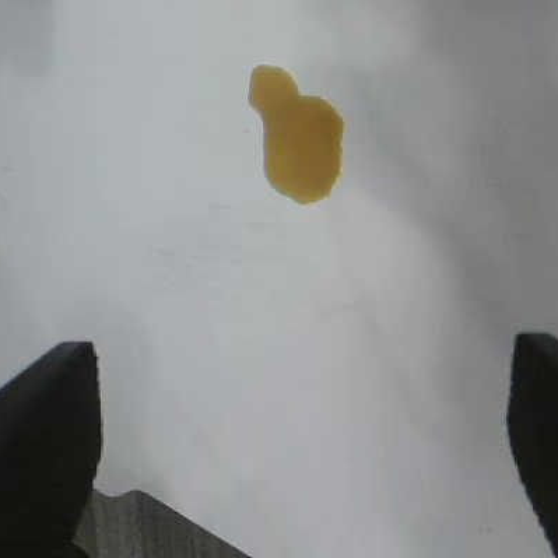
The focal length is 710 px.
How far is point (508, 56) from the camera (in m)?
0.29
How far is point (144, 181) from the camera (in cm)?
45.2
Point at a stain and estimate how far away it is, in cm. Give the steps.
Location: (304, 127)
Opposite edges: (287, 73), (315, 200)
Span in pixels = sqrt((315 - 287)**2 + (200 - 73)**2) = 130 px
Actual span ~ 6.7 cm
Distance from the camera = focal length * actual span / span in pixels = 710 * 6.7 / 130 = 36.6 cm
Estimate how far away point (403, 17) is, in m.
0.32
